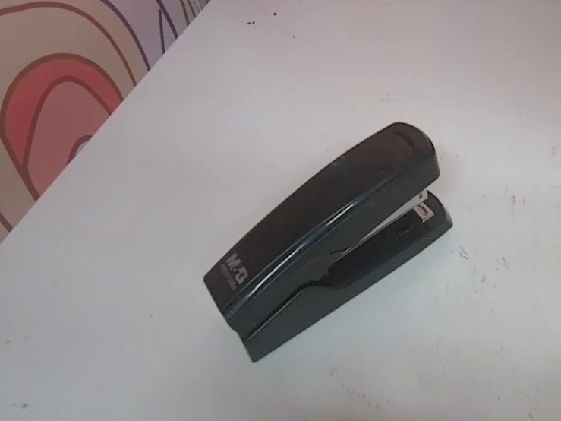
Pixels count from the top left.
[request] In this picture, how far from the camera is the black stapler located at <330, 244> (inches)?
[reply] 7.5
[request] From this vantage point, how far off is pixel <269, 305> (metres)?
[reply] 0.197
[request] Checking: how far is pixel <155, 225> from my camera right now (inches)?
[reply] 10.9
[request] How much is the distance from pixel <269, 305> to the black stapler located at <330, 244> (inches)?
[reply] 1.2
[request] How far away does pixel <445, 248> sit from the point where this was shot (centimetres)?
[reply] 21.6
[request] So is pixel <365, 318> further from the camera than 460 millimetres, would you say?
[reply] Nope.
